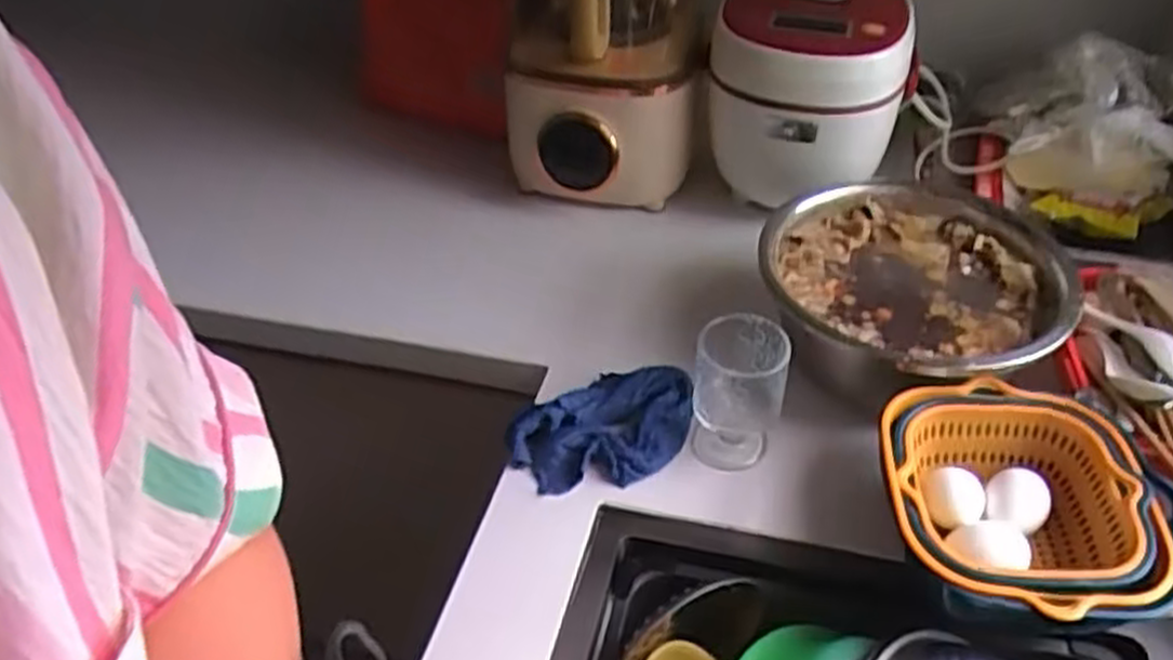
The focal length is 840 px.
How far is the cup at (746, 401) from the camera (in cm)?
66.4
